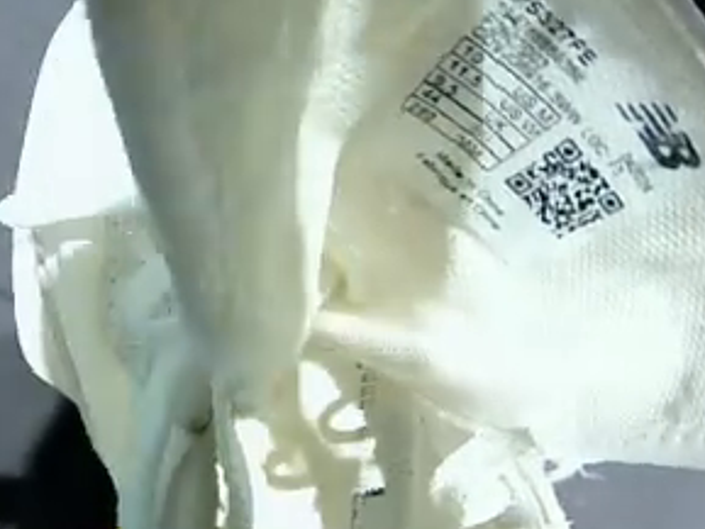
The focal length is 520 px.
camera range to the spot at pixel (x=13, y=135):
0.140 metres
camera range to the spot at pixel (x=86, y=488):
0.130 metres
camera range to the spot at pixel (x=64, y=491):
0.127 metres
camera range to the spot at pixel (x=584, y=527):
0.212 metres
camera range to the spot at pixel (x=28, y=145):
0.140 metres
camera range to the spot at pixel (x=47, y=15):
0.153 metres
